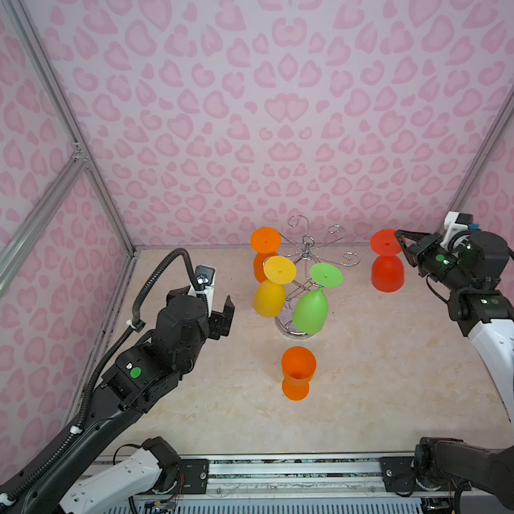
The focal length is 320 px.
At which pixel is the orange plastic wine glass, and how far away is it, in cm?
(297, 361), 77.6 cm
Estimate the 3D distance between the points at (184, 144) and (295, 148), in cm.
33.5
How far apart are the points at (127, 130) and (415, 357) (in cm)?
106.5
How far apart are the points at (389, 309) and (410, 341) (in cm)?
12.0
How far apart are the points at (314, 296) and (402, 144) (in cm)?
57.5
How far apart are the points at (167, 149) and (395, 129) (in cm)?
67.7
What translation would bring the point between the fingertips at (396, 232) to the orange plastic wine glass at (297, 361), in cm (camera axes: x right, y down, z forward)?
-22.2, 30.7, 4.4
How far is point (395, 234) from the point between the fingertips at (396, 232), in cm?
0.7
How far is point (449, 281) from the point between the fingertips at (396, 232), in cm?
17.0
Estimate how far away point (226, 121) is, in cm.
91.0
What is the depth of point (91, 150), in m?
0.953
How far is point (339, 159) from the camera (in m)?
1.001
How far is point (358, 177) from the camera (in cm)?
105.0
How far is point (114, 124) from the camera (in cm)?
90.6
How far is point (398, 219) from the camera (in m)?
1.174
